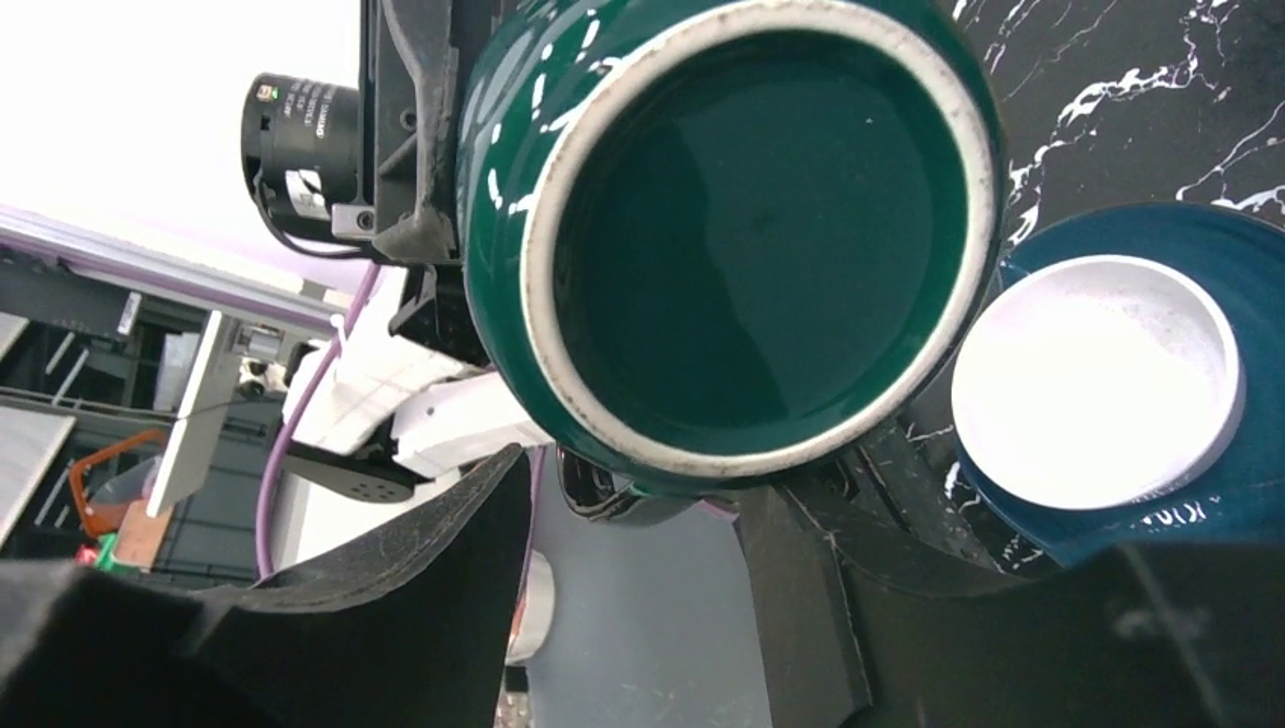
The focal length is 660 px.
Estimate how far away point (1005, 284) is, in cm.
35.5
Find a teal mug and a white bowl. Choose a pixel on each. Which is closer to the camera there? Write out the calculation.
Teal mug: pixel (729, 188), depth ≈ 8.9 cm
White bowl: pixel (1099, 379), depth ≈ 27.0 cm
Comparison: 8.9 < 27.0
Answer: teal mug
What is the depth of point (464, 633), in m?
0.09
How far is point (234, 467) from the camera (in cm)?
226.8
